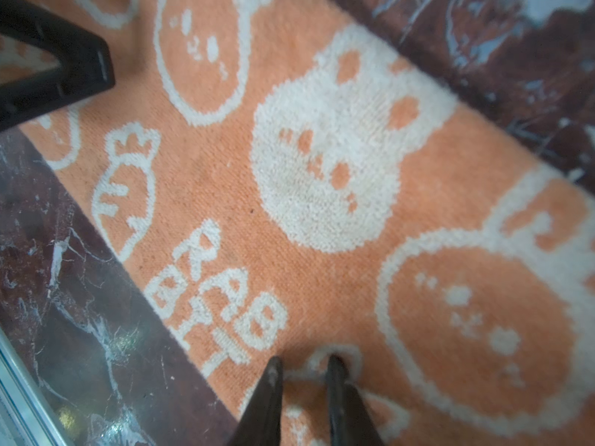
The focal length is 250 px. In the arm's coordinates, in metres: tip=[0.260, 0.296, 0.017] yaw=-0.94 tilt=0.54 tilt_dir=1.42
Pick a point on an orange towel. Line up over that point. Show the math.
Orange towel: pixel (317, 212)
Going straight down, the gripper lands at: (298, 368)
Error right in the image ≈ 0.008 m
Error up in the image ≈ 0.055 m
Image right, in the arm's axes = (cos(yaw), sin(yaw)) = (cos(-0.94), sin(-0.94)) = (0.590, -0.808)
Image up, in the arm's axes = (-sin(yaw), cos(yaw)) = (0.808, 0.590)
Move = error right × image right + error up × image up = 0.008 × (0.590, -0.808) + 0.055 × (0.808, 0.590) = (0.049, 0.026) m
Target = tip + move = (0.260, 0.296) + (0.049, 0.026) = (0.309, 0.322) m
Length of the move = √(0.049² + 0.026²) = 0.055 m
Lined up to begin with (within 0.02 m)? 0.055 ≥ 0.02, so no
